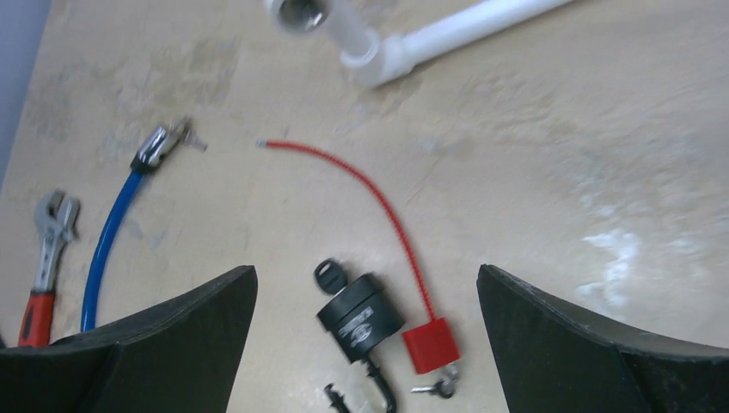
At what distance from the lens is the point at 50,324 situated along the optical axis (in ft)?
1.44

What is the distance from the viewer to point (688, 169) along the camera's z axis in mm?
246

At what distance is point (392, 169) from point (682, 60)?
220 mm

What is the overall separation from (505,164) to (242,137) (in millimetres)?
260

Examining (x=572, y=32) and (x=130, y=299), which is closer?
(x=572, y=32)

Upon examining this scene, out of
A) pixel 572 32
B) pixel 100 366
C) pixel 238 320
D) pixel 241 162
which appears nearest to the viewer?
pixel 100 366

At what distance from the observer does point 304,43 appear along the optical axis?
38.0 centimetres

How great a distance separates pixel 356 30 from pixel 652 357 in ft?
0.87

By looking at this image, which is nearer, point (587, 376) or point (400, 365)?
point (587, 376)

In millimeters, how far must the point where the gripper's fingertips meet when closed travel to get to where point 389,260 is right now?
161

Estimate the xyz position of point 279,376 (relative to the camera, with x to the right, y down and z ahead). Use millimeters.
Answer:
(-80, 144, 324)

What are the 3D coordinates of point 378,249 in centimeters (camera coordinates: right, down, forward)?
(0.6, 3.1, 31.3)

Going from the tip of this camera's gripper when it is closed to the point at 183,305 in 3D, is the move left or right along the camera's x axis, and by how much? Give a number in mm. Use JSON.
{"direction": "left", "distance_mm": 46}

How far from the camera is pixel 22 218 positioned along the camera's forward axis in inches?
19.77

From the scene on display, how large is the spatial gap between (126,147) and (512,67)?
1.445 feet

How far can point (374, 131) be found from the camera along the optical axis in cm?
33.4

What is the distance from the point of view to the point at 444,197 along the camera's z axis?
0.30 m

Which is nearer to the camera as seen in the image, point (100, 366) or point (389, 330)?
point (100, 366)

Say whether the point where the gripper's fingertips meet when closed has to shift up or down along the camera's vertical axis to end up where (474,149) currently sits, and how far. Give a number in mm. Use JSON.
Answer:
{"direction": "up", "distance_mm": 76}

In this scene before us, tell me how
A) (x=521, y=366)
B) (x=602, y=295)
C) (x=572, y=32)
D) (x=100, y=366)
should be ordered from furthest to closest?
(x=572, y=32), (x=602, y=295), (x=521, y=366), (x=100, y=366)

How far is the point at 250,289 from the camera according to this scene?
0.14 m

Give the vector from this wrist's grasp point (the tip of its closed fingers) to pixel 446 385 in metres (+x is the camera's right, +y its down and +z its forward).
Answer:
(0.057, 0.101, 0.124)

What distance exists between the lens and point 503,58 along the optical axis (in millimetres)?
304

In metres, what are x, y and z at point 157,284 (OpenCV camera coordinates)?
(-0.227, 0.077, 0.393)

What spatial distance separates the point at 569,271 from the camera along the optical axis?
26.0 cm

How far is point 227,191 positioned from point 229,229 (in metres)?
0.04

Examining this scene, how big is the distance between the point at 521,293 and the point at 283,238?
0.889ft
